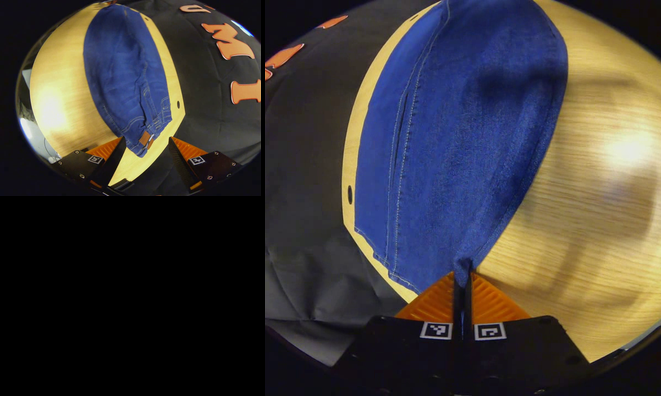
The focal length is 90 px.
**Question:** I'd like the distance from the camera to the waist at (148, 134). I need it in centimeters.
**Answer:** Roughly 21.6 centimeters from the viewpoint.

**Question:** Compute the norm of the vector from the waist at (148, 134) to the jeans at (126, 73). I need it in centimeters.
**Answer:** Approximately 18.6 centimeters.

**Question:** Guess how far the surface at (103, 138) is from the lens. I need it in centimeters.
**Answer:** Roughly 15.6 centimeters from the viewpoint.

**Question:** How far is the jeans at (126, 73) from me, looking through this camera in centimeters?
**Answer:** Estimated at 21.3 centimeters.

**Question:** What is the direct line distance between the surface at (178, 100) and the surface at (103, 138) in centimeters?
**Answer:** Approximately 45.8 centimeters.

